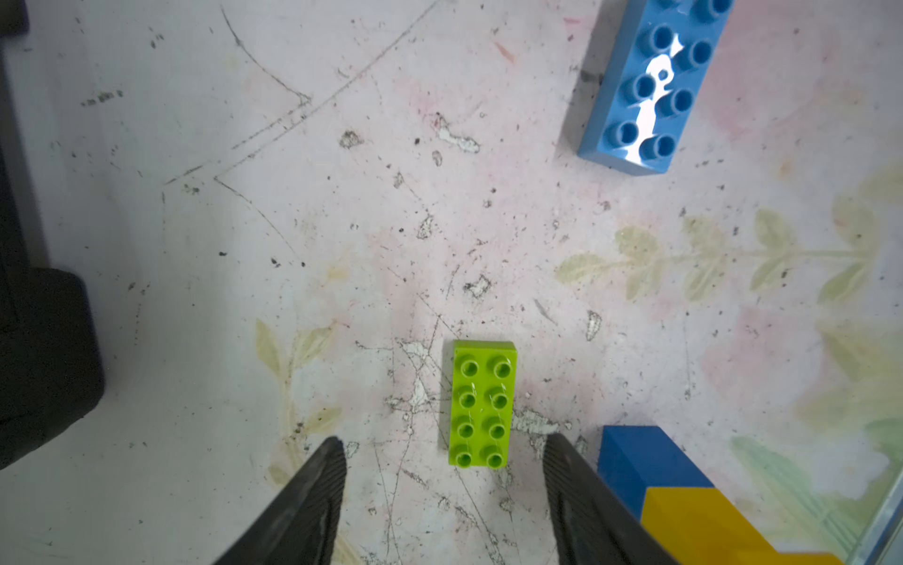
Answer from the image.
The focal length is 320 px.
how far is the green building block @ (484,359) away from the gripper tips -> Approx. 6.6 centimetres
